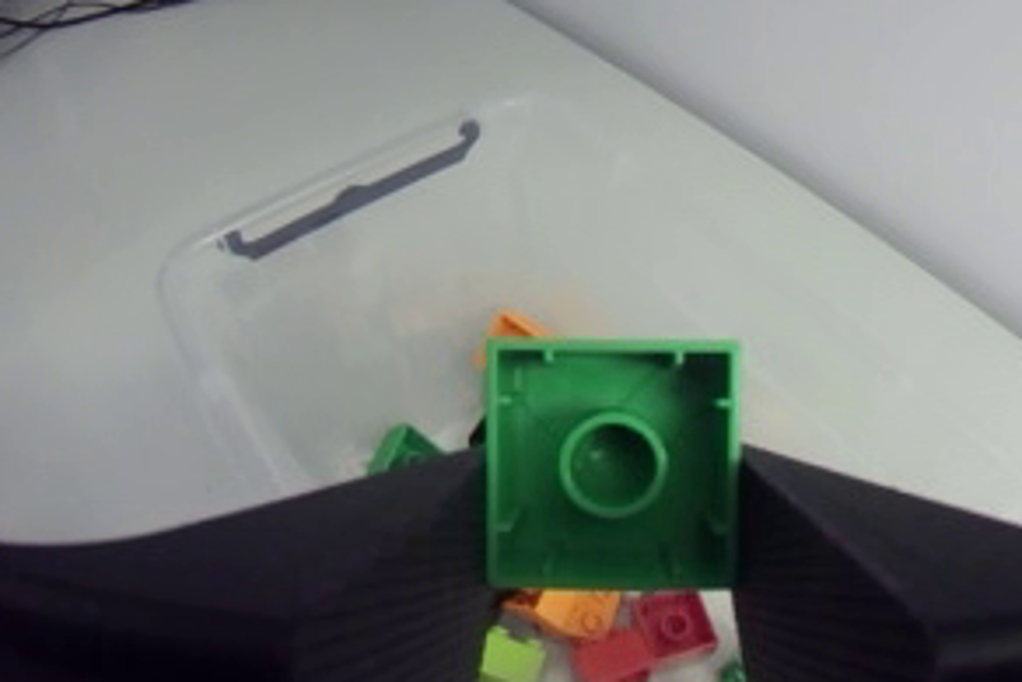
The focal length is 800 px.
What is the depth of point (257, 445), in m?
0.220
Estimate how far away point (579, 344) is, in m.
0.102
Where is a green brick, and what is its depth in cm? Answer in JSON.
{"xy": [610, 466], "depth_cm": 10.1}
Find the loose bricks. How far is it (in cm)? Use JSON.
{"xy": [628, 662], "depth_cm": 31.0}
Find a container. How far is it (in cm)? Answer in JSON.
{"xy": [236, 313], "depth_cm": 29.8}
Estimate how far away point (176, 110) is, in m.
0.633
